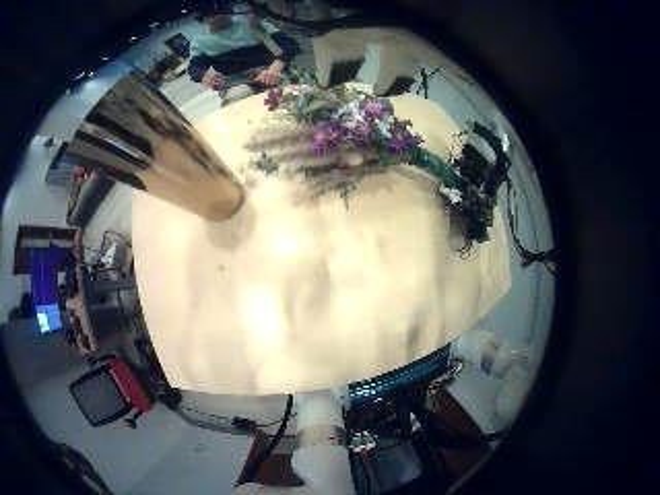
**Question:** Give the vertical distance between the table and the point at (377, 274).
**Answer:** about 0.0 centimetres

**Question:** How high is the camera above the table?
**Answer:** about 26.8 centimetres

